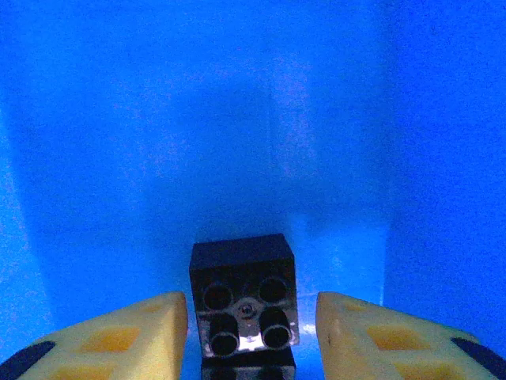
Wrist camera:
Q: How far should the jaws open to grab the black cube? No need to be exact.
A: 31 millimeters.
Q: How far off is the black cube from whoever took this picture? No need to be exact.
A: 93 millimeters.
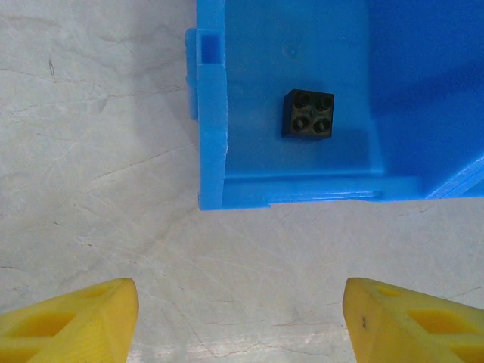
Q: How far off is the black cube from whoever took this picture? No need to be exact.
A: 210 millimeters.
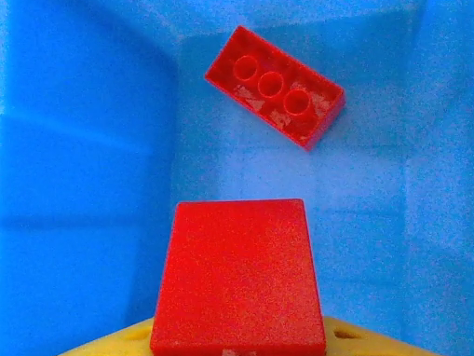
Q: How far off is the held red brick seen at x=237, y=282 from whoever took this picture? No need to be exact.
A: 74 millimeters.
